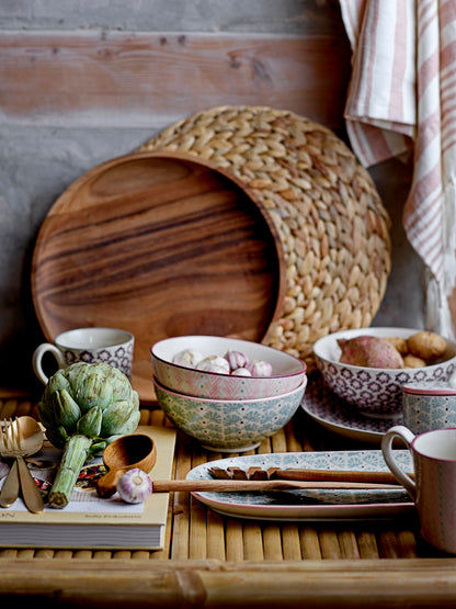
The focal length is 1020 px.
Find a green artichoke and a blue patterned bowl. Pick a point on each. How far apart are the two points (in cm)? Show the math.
Green artichoke: at (84, 418), depth ≈ 97.1 cm
Blue patterned bowl: at (229, 417), depth ≈ 101.4 cm
Gap across the image ≈ 13.8 cm
Depth gap = 101.4 - 97.1 = 4.3 cm
Distance = √(gap across the image² + depth gap²) = √(13.8² + 4.3²) = 14.5 cm
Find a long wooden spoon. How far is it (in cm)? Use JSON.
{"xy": [255, 484], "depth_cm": 93.4}
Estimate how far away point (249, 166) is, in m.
1.217
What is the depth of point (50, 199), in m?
1.272
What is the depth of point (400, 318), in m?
1.308
